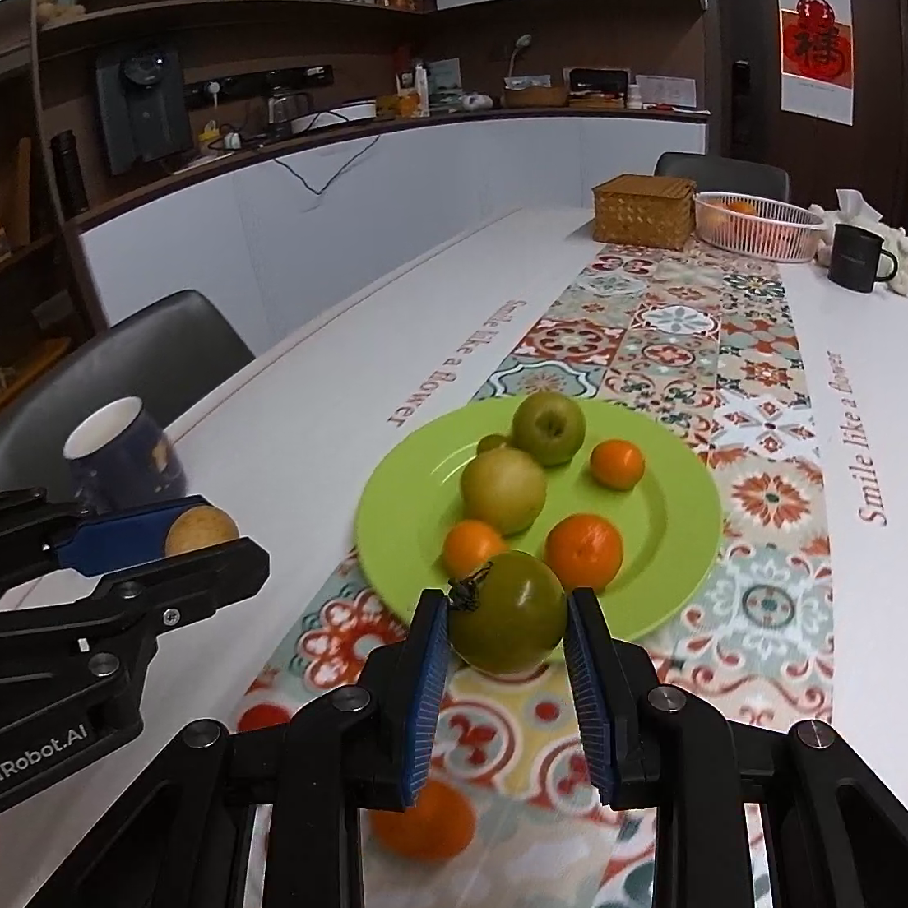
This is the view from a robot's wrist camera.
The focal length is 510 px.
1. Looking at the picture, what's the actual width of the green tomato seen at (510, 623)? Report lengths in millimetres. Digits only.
26
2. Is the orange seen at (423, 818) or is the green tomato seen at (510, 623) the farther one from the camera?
orange
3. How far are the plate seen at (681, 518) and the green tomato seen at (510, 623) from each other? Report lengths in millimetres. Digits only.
207
